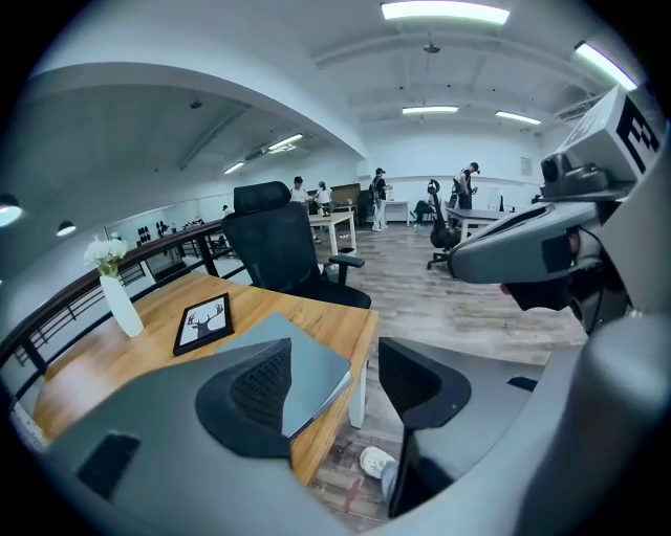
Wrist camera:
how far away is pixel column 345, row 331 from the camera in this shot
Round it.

About 30 cm.

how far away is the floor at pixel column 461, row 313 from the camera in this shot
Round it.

About 119 cm.

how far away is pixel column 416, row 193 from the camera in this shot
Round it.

About 423 cm.

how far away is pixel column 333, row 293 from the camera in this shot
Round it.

About 96 cm.

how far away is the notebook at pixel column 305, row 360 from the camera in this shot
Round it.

About 23 cm.

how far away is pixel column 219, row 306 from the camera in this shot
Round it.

About 39 cm.

